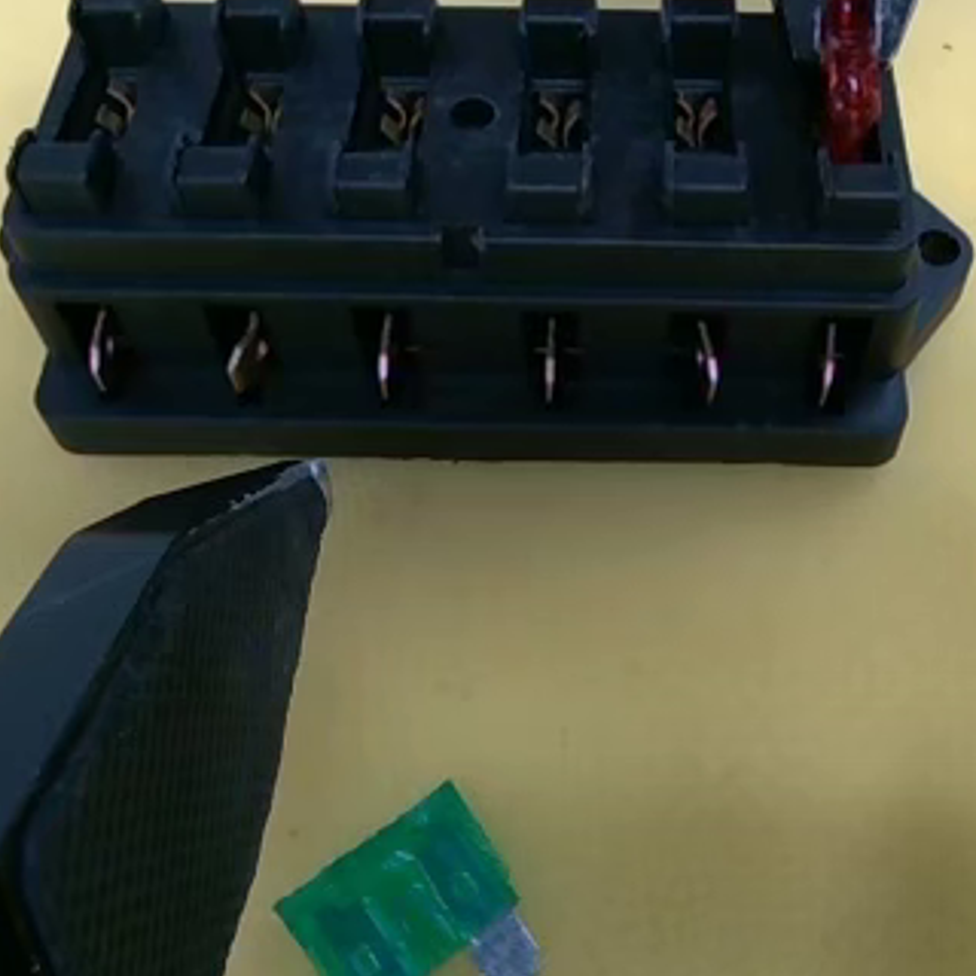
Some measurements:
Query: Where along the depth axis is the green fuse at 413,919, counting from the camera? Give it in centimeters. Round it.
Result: 10 cm
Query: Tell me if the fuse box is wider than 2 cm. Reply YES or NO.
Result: YES
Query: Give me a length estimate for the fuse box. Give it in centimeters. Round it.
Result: 10 cm
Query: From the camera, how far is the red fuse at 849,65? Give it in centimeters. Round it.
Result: 12 cm
